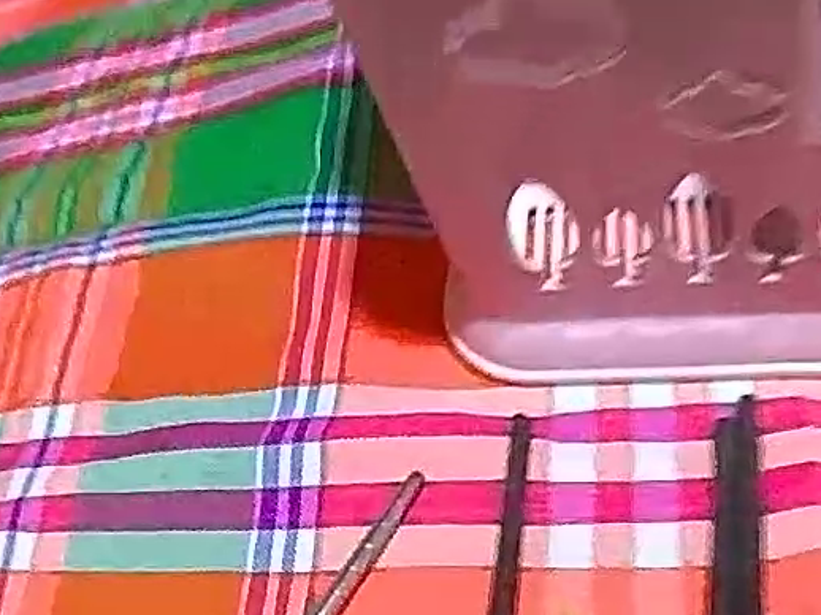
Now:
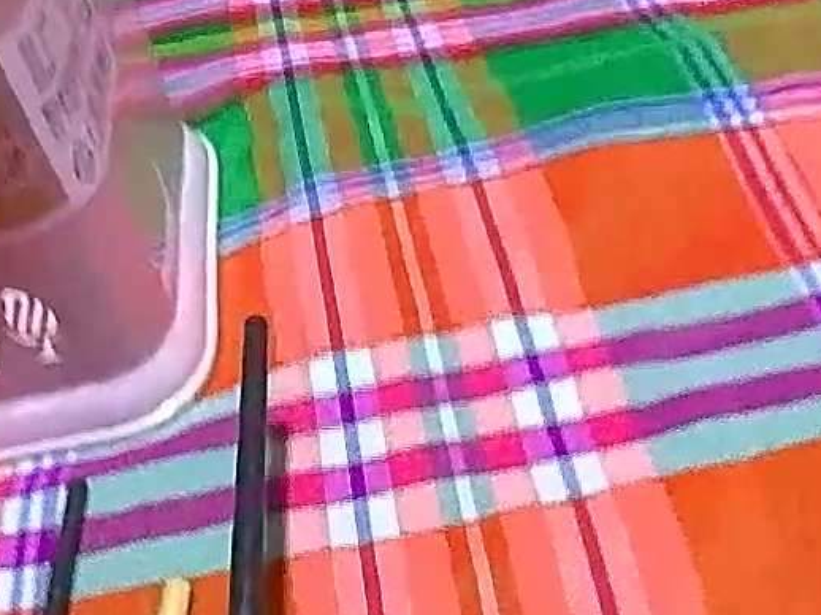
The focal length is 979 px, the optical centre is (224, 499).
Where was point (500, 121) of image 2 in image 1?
out of view
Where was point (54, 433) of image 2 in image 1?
out of view
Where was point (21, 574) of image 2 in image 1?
out of view
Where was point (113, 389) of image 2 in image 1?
out of view
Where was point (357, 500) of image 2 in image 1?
out of view
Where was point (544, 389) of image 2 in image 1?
out of view
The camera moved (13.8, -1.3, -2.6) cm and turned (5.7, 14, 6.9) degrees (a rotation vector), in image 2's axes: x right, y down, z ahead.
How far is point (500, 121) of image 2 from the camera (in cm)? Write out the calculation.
In image 1: out of view, so can't triangulate
Depth ≈ 20.6 cm
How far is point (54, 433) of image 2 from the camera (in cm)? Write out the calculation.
In image 1: out of view, so can't triangulate
Depth ≈ 19.3 cm
